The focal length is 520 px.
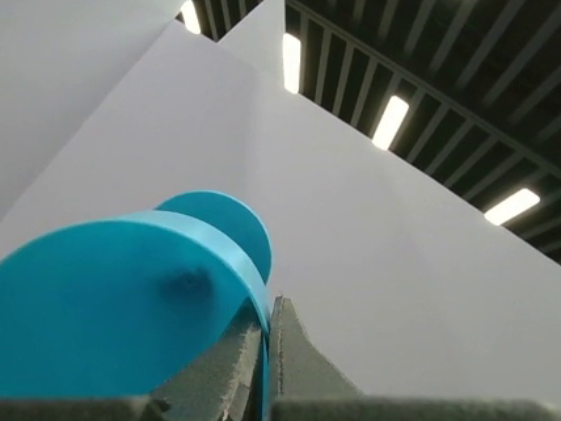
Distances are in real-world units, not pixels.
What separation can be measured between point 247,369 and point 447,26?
2543mm

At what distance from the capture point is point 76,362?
160 millimetres

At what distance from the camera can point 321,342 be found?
78.5 centimetres

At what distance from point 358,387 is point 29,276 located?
69.5cm

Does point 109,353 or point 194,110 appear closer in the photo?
point 109,353

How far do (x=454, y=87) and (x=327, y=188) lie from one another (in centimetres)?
195.9

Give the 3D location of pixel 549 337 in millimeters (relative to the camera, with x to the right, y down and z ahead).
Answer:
(416, 196, 767)

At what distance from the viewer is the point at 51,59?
76.4 cm

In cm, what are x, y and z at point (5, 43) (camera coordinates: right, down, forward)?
(-35.5, -21.5, 68.3)

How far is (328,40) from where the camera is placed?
290.4 centimetres

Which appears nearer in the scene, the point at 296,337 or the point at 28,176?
the point at 296,337

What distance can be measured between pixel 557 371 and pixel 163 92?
0.784 meters

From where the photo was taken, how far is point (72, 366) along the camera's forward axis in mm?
159

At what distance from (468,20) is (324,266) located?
1.856 metres

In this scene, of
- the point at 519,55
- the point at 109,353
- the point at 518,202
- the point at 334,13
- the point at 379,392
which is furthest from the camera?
the point at 518,202

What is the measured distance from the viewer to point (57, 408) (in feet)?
0.109

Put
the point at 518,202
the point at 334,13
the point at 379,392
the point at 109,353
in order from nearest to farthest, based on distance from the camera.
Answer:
the point at 109,353, the point at 379,392, the point at 334,13, the point at 518,202

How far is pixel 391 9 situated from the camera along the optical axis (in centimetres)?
247.1

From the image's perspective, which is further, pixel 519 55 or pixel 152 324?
pixel 519 55

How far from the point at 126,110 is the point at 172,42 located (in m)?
0.147

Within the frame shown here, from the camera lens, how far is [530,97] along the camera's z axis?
231.8cm

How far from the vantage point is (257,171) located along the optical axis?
859mm

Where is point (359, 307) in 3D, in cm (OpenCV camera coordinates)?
(12.4, 15.2, 79.4)
